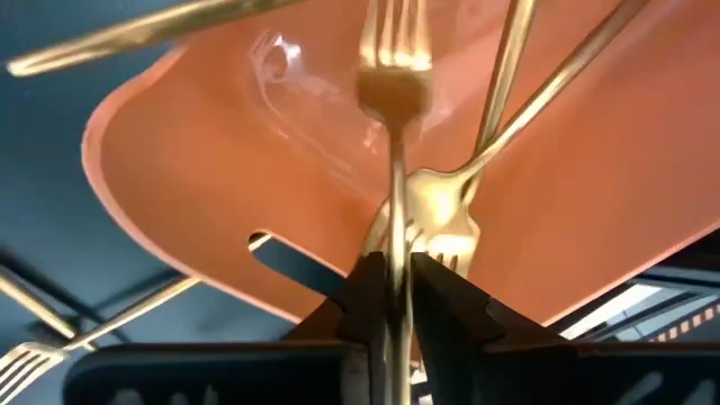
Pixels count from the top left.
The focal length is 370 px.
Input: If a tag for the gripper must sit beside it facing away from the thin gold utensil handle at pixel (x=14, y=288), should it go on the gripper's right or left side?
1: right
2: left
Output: 1
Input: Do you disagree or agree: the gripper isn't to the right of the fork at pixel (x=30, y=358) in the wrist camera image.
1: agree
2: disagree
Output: 2
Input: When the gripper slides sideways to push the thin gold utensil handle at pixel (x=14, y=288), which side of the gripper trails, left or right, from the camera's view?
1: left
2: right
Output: 2
